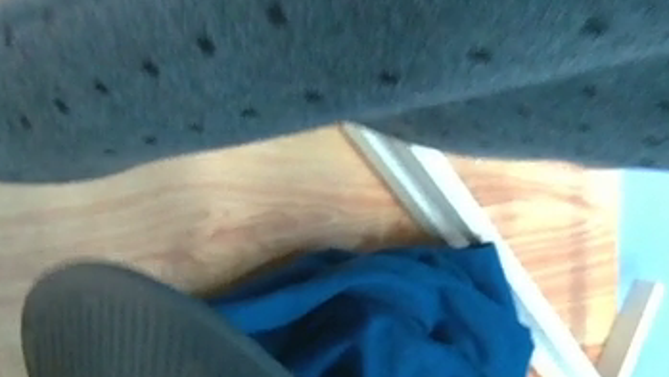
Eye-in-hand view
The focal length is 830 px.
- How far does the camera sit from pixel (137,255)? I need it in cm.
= 37.4
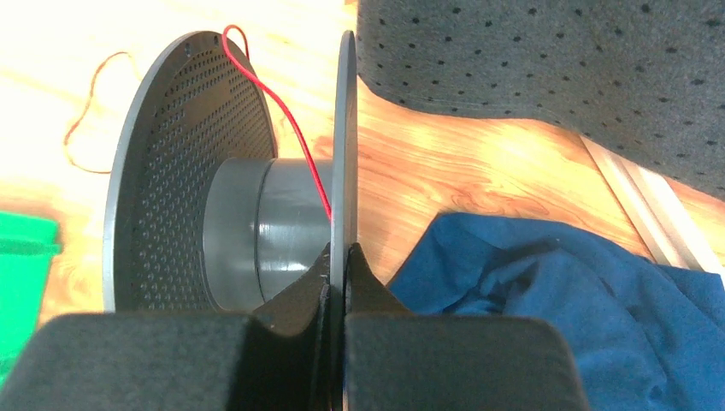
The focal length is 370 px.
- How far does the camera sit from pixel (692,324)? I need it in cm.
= 22.1
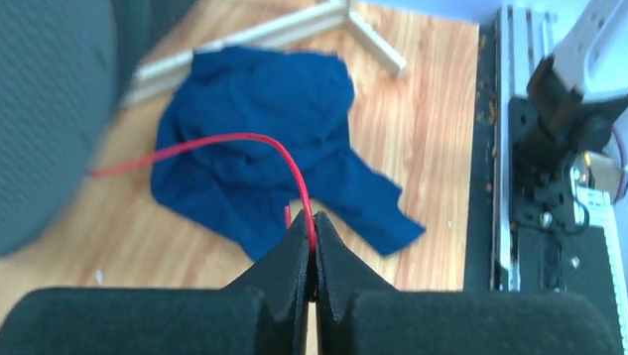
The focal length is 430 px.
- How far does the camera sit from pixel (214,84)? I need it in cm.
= 47.1
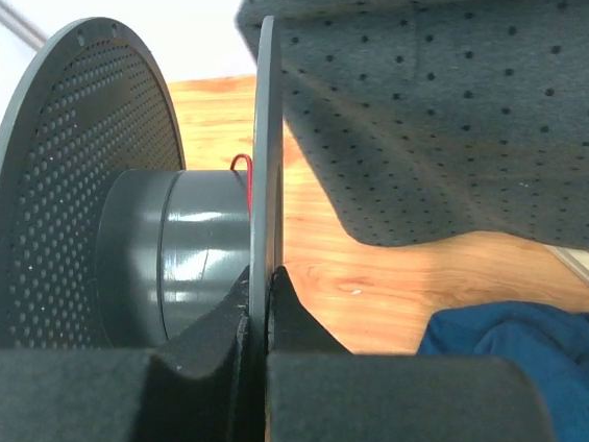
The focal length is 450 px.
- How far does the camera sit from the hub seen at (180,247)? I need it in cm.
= 16.3
